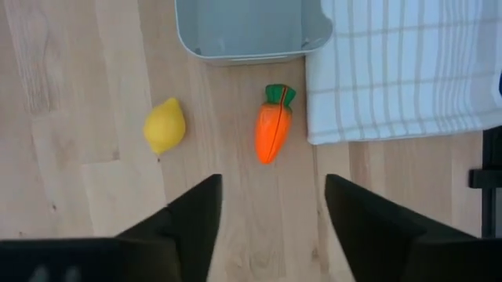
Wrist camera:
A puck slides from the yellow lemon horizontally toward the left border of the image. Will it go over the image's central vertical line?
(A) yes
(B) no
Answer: B
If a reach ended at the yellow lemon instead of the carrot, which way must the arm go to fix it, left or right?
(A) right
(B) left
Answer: A
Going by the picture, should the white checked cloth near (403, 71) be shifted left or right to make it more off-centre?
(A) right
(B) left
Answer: A
